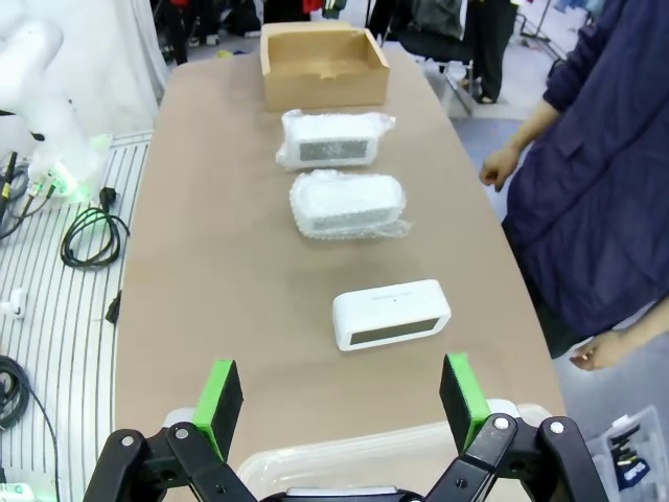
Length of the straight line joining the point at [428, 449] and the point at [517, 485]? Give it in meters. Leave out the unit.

0.132

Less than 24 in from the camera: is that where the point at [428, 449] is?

Yes.

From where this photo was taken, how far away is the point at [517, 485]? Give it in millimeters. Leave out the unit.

376

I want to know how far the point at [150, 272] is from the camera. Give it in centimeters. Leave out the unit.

51.5

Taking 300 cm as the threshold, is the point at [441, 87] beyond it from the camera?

No.

